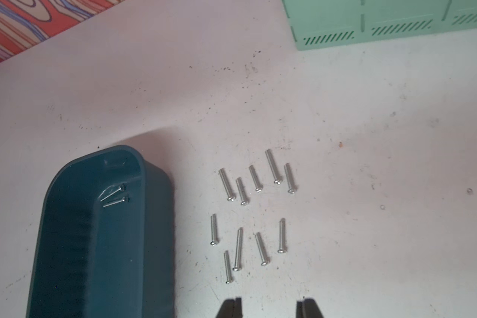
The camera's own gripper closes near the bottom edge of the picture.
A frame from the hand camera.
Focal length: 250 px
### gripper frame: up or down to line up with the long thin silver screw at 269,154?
down

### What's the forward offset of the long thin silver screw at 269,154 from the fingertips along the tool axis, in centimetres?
22.5

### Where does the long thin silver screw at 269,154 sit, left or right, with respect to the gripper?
left

